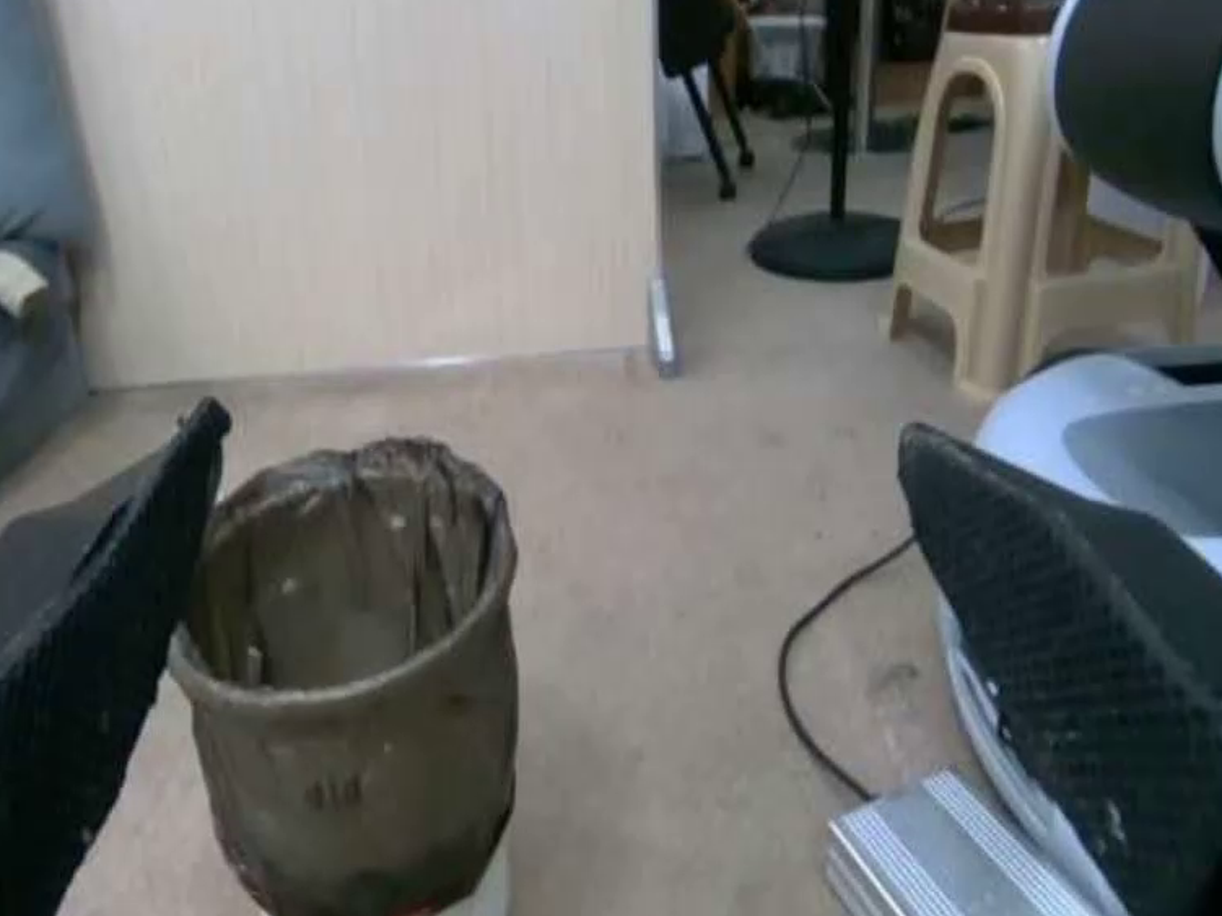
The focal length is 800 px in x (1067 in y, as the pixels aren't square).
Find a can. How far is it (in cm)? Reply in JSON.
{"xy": [349, 689], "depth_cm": 46.0}
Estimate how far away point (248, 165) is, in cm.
157.5
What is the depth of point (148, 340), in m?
1.696
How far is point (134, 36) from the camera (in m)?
1.516
